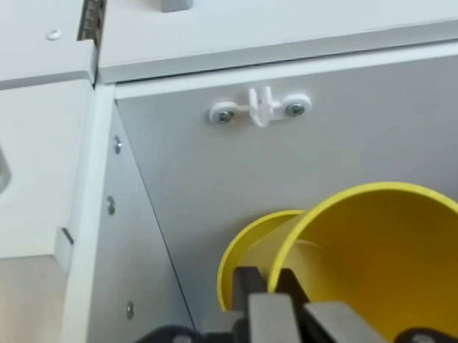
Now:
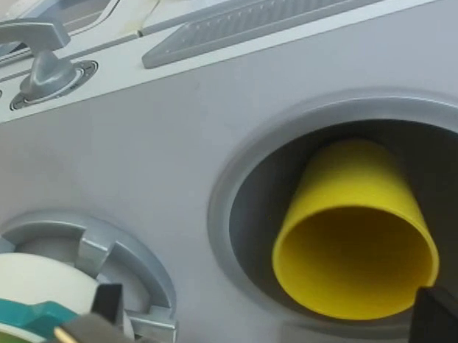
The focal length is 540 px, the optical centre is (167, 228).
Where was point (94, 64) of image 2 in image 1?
out of view
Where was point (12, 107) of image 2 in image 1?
out of view
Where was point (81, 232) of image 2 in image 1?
out of view
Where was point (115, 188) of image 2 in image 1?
out of view
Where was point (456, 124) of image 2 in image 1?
out of view
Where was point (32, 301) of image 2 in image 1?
out of view
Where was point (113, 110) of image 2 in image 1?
out of view
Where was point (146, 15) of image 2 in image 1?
out of view
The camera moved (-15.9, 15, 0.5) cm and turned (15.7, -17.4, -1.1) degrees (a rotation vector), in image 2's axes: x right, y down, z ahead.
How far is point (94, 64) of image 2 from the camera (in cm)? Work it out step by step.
Same point in image 1: out of view, so can't triangulate
Depth ≈ 31.9 cm
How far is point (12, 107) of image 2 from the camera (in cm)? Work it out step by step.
Same point in image 1: out of view, so can't triangulate
Depth ≈ 31.5 cm
